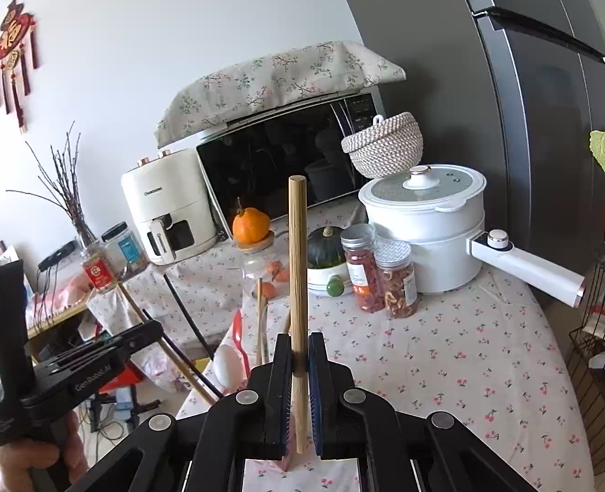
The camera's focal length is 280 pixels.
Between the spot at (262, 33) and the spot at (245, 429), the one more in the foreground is the spot at (245, 429).
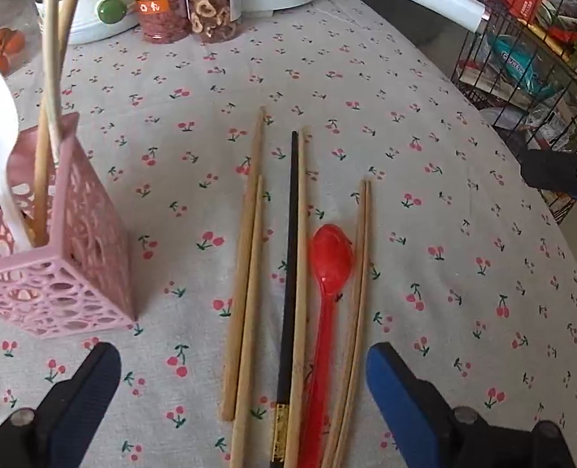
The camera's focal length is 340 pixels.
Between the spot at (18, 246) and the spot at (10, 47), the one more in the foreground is the spot at (18, 246).
